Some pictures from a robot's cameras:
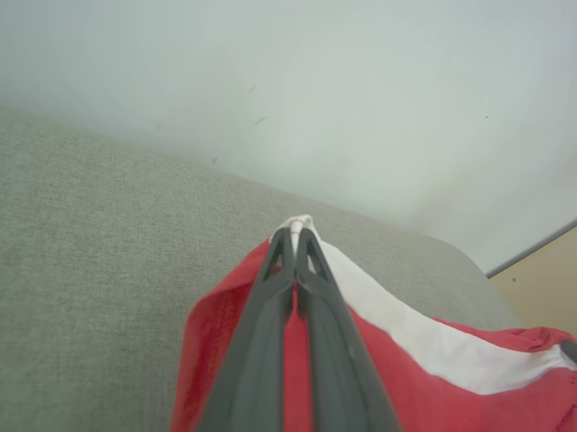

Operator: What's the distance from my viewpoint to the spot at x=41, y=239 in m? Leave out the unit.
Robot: 0.14
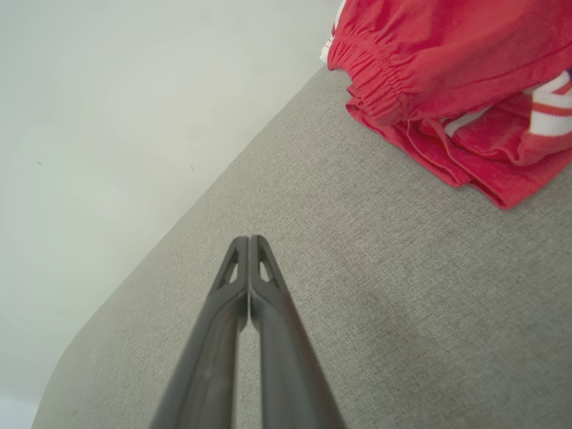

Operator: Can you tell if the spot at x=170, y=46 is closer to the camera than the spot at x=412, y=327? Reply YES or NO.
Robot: NO
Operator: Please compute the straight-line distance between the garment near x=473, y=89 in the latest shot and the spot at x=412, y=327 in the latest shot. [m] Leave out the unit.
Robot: 0.12
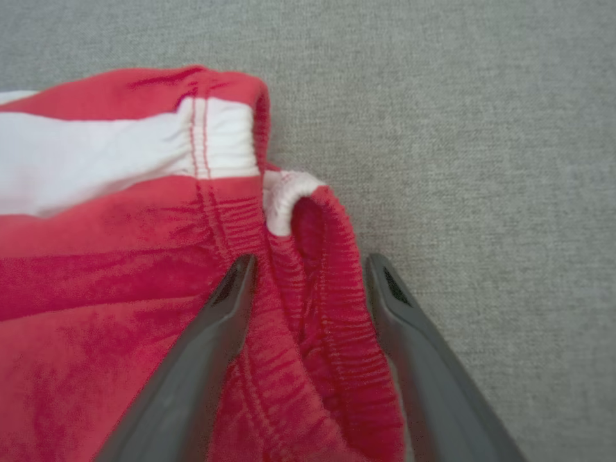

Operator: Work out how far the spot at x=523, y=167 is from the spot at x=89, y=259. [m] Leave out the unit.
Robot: 0.15
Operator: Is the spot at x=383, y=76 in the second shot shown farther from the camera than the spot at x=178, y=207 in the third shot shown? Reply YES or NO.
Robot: YES
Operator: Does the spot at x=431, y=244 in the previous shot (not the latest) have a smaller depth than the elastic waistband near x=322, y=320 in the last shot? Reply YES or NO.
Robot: NO
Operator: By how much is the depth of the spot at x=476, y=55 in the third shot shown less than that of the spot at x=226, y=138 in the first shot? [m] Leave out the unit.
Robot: 0.31
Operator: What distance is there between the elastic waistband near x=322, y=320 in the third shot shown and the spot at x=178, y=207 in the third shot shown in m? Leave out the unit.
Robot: 0.06
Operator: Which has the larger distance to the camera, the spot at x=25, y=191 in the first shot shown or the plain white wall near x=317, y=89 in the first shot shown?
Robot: plain white wall near x=317, y=89 in the first shot shown
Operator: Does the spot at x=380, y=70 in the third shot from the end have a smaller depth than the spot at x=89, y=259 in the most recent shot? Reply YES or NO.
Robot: NO
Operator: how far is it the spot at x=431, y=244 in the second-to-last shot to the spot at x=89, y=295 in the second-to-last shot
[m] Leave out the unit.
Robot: 0.81
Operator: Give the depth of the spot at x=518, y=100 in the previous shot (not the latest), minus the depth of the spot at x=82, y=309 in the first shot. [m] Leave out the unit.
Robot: 0.03
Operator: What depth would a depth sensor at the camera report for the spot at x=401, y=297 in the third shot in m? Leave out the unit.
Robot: 0.09
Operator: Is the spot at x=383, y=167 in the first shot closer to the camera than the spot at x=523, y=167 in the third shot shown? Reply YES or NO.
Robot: NO
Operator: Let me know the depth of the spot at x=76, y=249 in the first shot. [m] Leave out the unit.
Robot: 0.15
